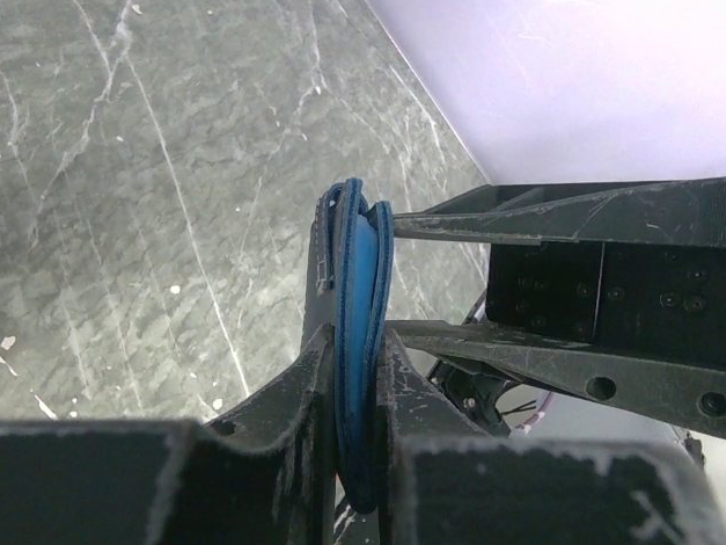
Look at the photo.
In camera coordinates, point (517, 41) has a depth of 67 centimetres.
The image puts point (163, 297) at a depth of 39 centimetres.
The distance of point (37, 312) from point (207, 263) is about 13 centimetres.
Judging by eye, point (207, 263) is 42 centimetres from the camera.
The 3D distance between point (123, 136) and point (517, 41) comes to 52 centimetres.
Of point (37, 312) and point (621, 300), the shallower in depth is point (621, 300).
